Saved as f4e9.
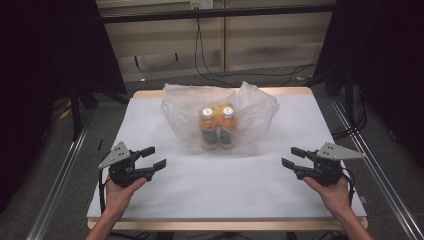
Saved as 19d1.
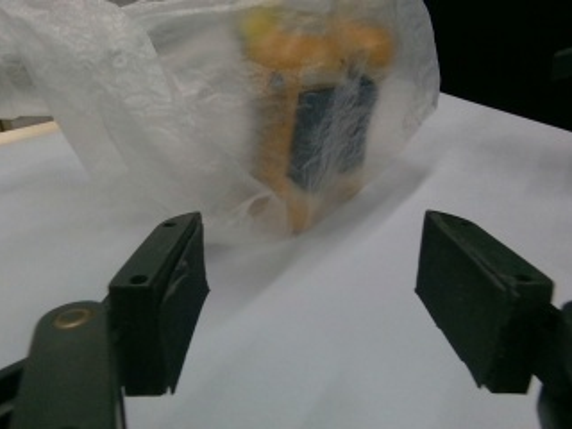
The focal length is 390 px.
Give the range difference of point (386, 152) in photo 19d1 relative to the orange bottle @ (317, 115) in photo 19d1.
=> 9.7 centimeters
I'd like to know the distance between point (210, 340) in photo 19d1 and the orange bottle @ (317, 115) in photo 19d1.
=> 15.0 centimeters
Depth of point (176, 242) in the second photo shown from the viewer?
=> 8.3 centimeters
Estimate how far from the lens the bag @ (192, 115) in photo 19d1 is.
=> 19.5 centimeters
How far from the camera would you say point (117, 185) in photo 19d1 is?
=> 22.5 centimeters
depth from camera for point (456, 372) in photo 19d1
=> 21.9 centimeters
